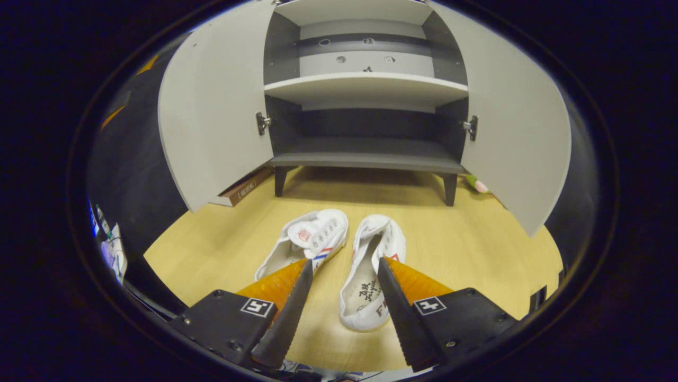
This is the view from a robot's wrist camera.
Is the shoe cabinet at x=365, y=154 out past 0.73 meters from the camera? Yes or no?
No

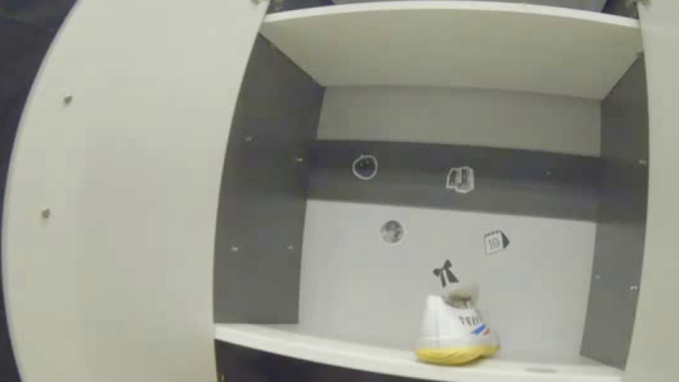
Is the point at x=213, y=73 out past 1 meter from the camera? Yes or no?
No

